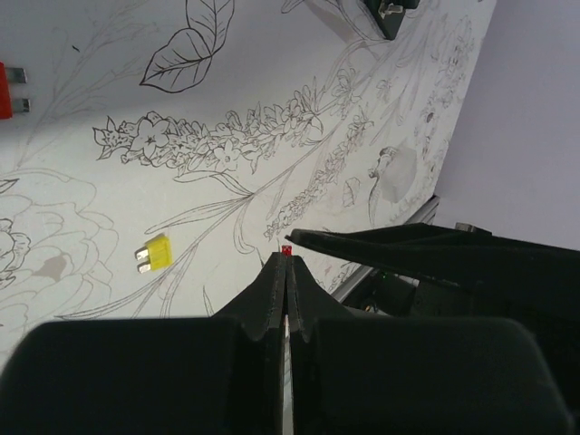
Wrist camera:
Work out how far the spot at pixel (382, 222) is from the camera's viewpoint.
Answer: The spot at pixel (382, 222) sits about 52.3 cm away.
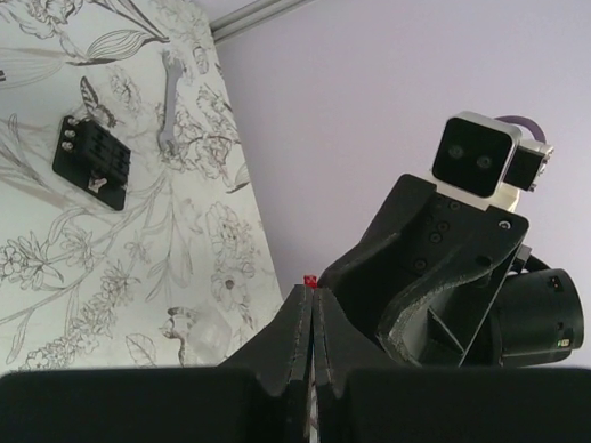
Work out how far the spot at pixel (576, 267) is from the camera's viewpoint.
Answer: The spot at pixel (576, 267) sits about 72.8 cm away.
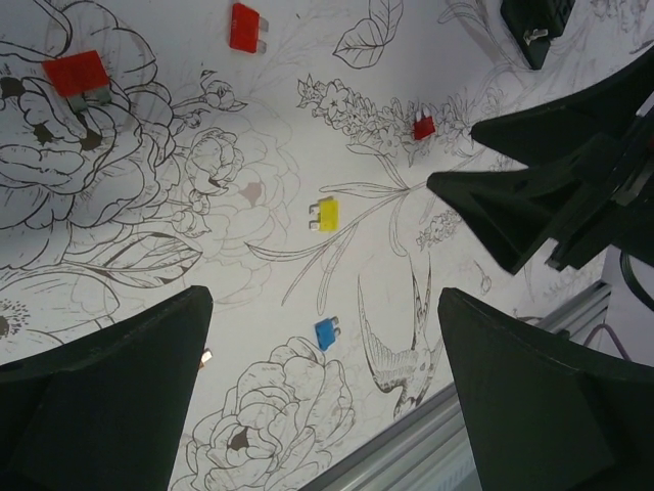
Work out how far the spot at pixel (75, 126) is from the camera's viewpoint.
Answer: The spot at pixel (75, 126) sits about 15.4 cm away.
